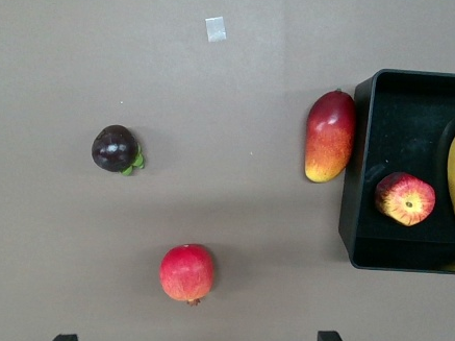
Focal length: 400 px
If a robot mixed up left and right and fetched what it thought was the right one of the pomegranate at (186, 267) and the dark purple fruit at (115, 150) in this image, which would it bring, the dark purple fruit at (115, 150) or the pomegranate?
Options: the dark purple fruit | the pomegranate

the dark purple fruit

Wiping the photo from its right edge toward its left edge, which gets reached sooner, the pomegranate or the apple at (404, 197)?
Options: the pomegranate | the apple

the apple

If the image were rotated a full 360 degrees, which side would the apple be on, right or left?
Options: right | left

right

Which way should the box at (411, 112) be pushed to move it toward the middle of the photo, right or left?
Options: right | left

left

